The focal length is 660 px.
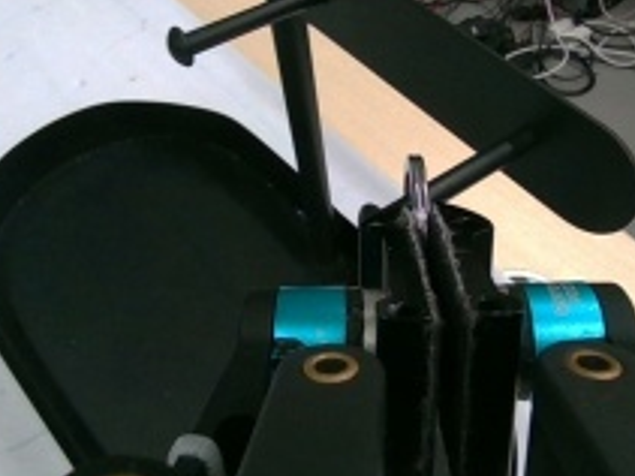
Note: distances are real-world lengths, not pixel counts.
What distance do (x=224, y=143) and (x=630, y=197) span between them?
0.279m

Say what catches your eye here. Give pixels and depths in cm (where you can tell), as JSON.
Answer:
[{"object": "small ring", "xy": [413, 185]}, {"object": "rack", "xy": [377, 19], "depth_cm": 15.3}]

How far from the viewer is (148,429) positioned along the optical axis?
290mm

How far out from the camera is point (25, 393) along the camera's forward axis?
0.973ft

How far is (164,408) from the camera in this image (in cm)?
29.5

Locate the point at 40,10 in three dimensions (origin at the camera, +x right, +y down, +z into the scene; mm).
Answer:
(-194, -160, 470)

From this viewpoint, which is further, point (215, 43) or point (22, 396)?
point (22, 396)

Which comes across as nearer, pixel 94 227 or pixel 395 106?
pixel 94 227

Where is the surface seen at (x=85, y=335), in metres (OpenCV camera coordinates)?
(-0.110, 0.047, 0.318)

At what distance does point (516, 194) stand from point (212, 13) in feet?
0.873

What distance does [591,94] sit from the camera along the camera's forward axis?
1.441 meters

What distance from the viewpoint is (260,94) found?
411mm

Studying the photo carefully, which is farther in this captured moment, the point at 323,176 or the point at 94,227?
the point at 94,227

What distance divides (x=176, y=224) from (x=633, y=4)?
5.183 feet

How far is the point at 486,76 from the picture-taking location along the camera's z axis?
0.135 meters

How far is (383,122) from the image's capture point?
16.39 inches

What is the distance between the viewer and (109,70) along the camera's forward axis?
0.429 meters

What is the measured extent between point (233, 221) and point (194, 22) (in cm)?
17.8
